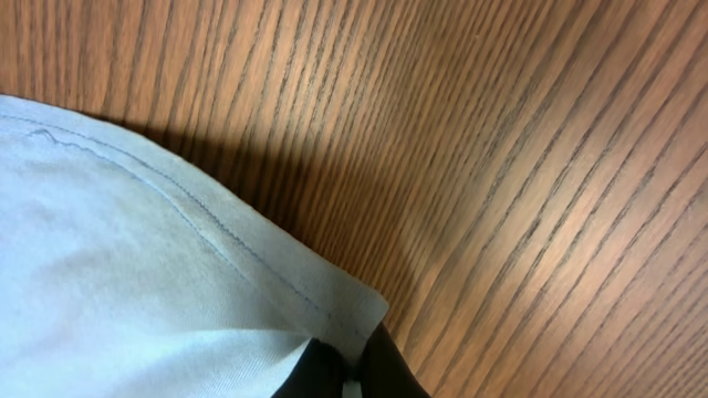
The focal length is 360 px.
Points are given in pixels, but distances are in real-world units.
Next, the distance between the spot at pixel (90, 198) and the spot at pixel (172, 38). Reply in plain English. Straight-line distance, the spot at pixel (90, 198) to the spot at pixel (172, 38): 7.1 cm.
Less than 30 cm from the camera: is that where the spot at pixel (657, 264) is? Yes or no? yes
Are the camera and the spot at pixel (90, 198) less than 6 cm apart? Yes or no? no
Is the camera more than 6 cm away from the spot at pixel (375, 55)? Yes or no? yes
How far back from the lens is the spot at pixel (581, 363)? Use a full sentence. The distance from the camera to the spot at pixel (581, 363) is 16.5 cm.
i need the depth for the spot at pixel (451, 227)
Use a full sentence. From where the picture was taken, the spot at pixel (451, 227) is about 14.9 cm away.
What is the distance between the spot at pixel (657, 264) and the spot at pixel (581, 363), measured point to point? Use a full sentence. Going straight from the spot at pixel (657, 264) to the spot at pixel (581, 363) covers 5.6 cm.
